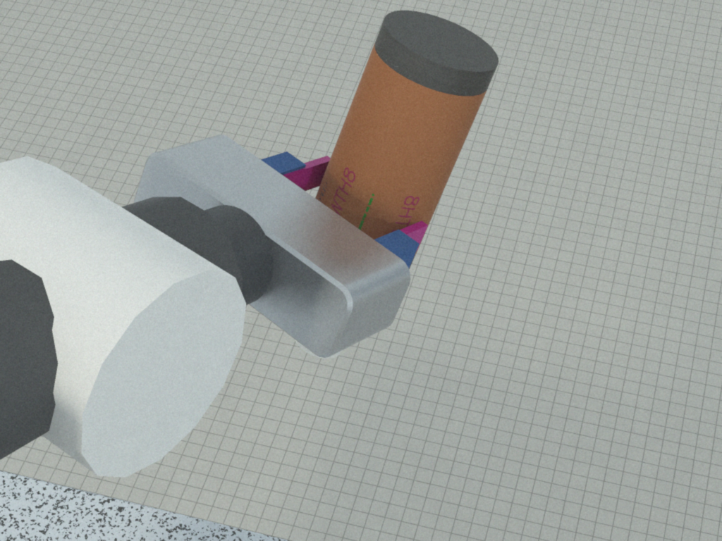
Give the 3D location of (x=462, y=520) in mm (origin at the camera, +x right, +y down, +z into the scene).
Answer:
(140, 347, 2089)

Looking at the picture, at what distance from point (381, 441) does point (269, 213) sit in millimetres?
1439

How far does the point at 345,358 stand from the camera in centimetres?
228.2

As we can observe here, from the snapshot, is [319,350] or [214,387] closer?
[214,387]

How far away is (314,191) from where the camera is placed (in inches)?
99.20

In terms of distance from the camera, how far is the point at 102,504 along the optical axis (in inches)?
41.52

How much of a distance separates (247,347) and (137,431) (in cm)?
163.9

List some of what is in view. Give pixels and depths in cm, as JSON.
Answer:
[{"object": "bottle", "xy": [406, 123], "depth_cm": 80.6}]

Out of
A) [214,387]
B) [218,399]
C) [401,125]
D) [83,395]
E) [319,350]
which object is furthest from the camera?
[218,399]

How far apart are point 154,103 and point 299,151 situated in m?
0.287

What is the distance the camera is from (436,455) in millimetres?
2163

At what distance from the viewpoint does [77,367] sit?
2.016 feet

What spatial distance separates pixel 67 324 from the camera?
61.9 cm

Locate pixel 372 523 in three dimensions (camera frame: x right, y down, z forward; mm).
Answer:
(16, 349, 2086)

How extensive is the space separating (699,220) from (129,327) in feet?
6.496

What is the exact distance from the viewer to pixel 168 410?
0.672m

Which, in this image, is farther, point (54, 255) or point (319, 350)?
point (319, 350)

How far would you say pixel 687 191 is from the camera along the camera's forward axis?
2.524 metres
